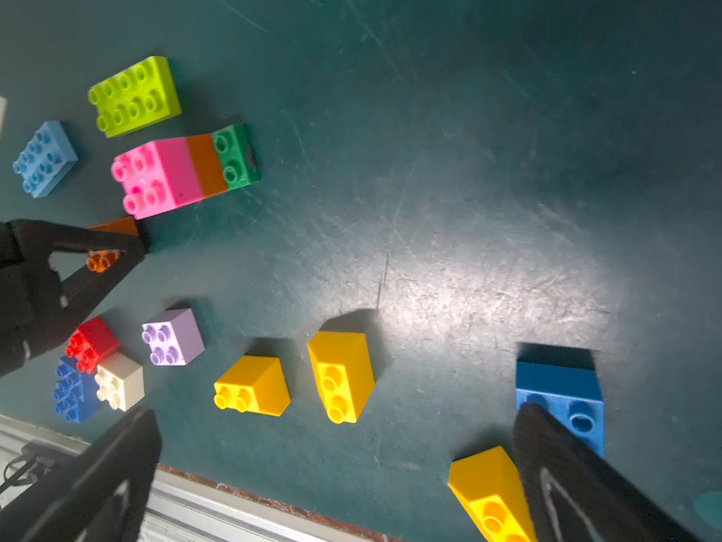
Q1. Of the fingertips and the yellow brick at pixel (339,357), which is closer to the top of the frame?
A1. The yellow brick at pixel (339,357).

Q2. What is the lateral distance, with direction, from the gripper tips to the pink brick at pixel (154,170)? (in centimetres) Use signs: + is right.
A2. -8.6

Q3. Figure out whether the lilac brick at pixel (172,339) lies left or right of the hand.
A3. left

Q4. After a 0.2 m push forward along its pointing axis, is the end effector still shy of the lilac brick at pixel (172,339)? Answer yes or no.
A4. No.

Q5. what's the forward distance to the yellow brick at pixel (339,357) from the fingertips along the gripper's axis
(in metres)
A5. 0.079

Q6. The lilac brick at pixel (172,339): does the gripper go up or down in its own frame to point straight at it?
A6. down

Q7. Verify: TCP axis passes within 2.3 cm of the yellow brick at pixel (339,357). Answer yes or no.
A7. No.

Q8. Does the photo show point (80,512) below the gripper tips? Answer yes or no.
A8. Yes.

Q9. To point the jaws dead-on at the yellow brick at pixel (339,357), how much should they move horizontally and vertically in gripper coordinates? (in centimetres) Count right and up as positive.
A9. [0.6, -5.6]

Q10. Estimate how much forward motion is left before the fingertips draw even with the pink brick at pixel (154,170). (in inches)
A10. 4.3

